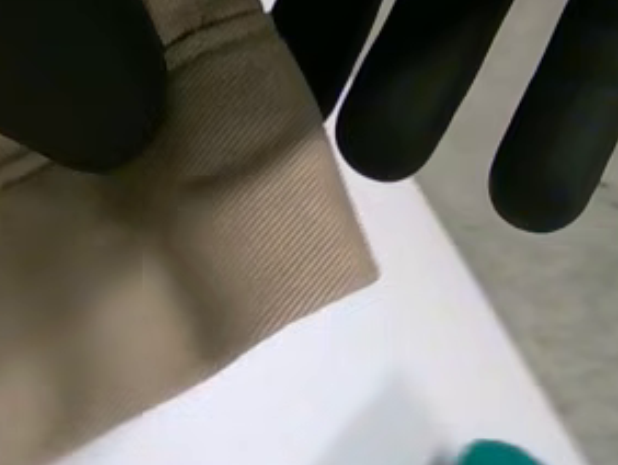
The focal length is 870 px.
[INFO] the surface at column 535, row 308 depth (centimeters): 62.1
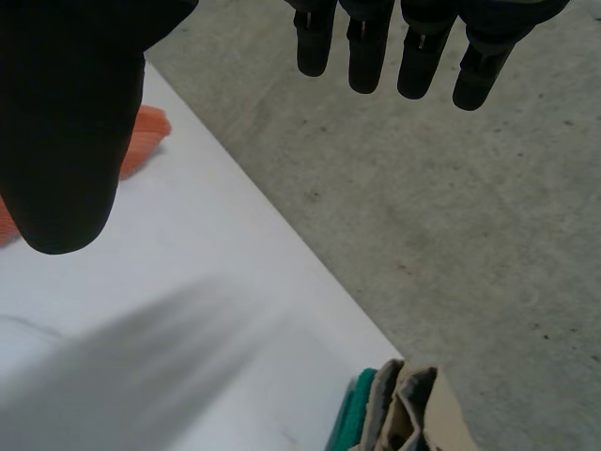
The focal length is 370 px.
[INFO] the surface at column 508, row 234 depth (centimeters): 59.7
